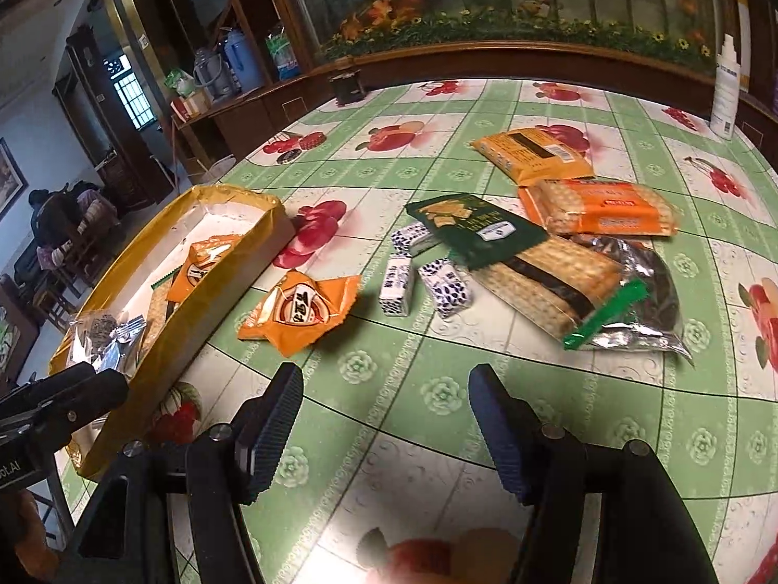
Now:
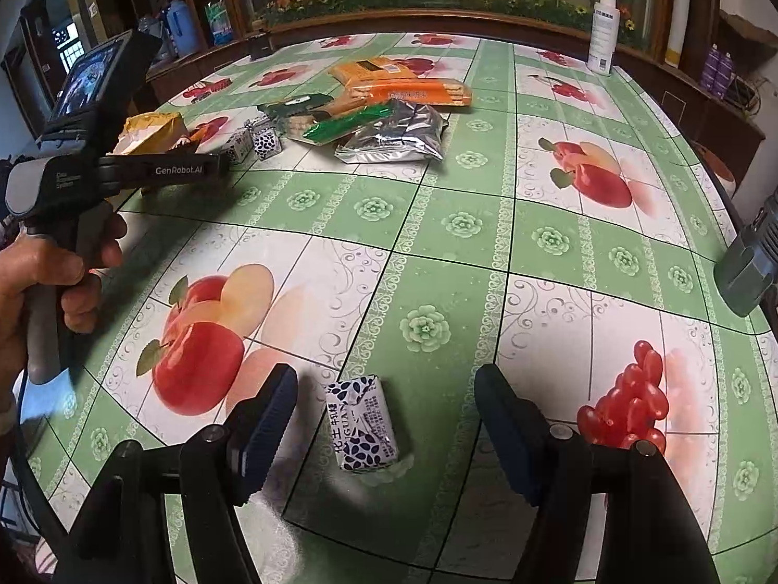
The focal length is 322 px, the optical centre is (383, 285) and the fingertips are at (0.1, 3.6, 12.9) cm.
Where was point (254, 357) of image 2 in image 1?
out of view
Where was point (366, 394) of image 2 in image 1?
out of view
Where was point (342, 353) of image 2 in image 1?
out of view
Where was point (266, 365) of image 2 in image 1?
out of view
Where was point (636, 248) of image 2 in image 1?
out of view
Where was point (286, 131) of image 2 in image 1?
[475, 272]
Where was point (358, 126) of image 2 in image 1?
[620, 319]
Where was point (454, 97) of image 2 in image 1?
[663, 224]
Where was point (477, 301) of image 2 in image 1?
[705, 535]
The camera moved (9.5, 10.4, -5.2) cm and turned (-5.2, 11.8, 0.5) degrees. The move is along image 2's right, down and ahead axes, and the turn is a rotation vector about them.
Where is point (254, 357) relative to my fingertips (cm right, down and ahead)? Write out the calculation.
Same point in image 1: out of view, so can't triangulate
Depth by eye ≈ 13.5 cm
Right of the camera ≈ -5.9 cm
Down from the camera ≈ 3.3 cm
From the fingertips = (right, down, depth) - fingertips = (-5.9, 3.3, 13.5) - (0.1, 3.6, 12.9) = (-6.0, -0.3, 0.6) cm
Between the fingers? no
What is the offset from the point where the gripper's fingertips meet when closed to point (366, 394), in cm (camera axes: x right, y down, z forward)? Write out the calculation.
Same point in image 1: out of view, so can't triangulate
Depth by eye ≈ 11.0 cm
Right of the camera ≈ -0.6 cm
Down from the camera ≈ 3.9 cm
From the fingertips = (right, down, depth) - fingertips = (-0.6, 3.9, 11.0) - (0.1, 3.6, 12.9) = (-0.7, 0.3, -1.9) cm
Between the fingers? yes
